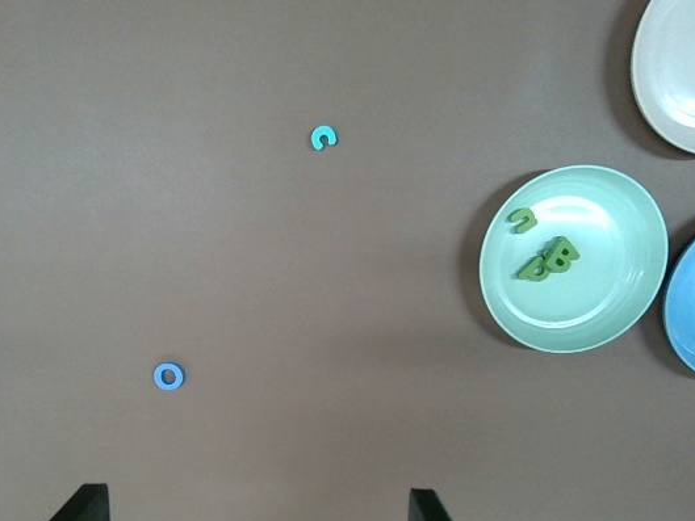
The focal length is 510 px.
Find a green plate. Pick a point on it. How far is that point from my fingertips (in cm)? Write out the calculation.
Where the fingertips would meet: pixel (259, 512), depth ≈ 16.4 cm
Green plate: pixel (598, 235), depth ≈ 54.6 cm
Forward = object depth - fingertip depth = 54.6 - 16.4 = 38.2 cm
Right of the fingertips ≈ 34.1 cm
Down from the fingertips ≈ -15.4 cm
Straight-line distance = √(forward² + right² + down²) = √(38.2² + 34.1² + (-15.4)²) = 53.5 cm
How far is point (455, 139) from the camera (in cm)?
53.0
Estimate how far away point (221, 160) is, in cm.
53.6
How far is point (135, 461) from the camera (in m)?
0.611
